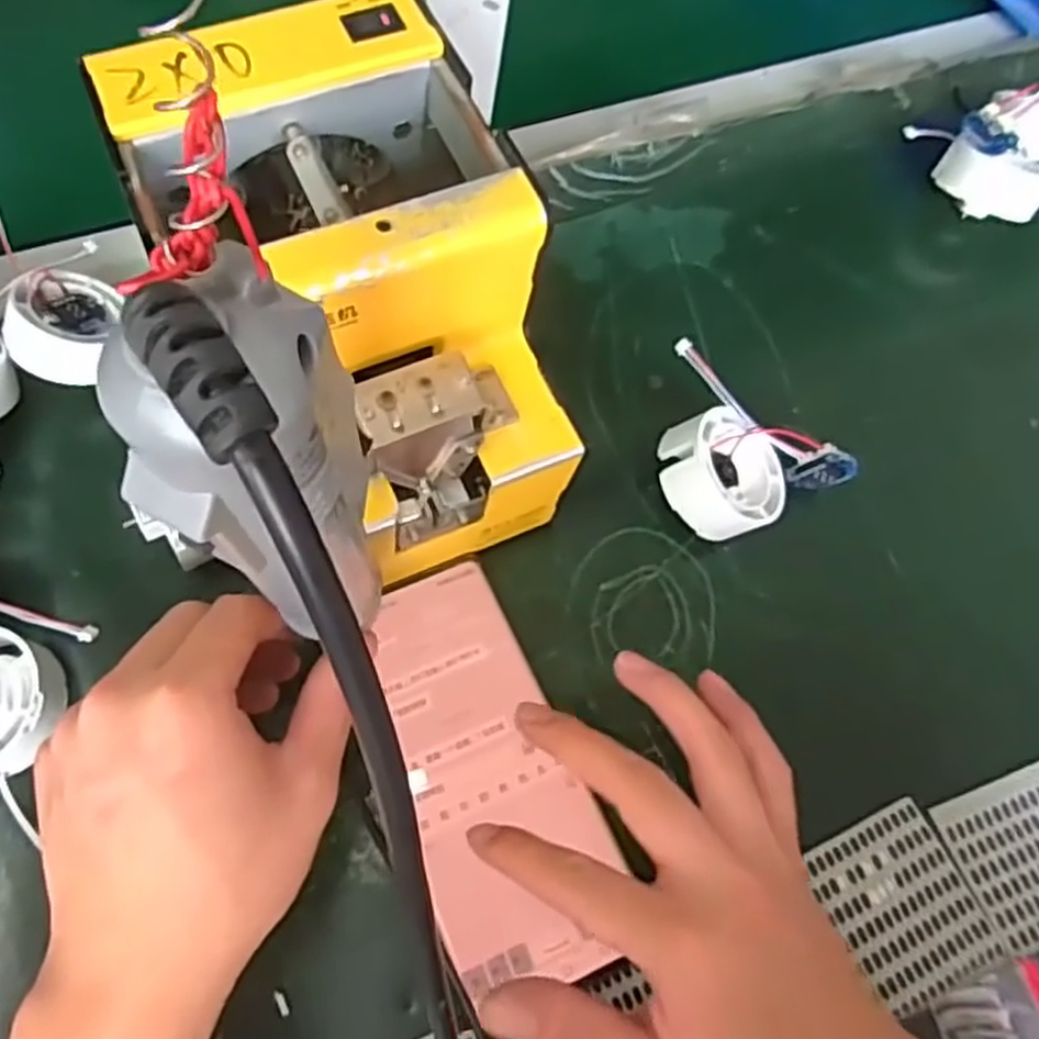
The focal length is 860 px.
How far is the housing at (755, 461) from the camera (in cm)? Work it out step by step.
Edges: (674, 346), (855, 476)
True span ≈ 10.0 cm
Span in the image = √((855 - 674)² + (476 - 346)²) = 223 px
Depth = focal length × true span / span in the image = 860 × 10.0 / 223 = 38.6 cm
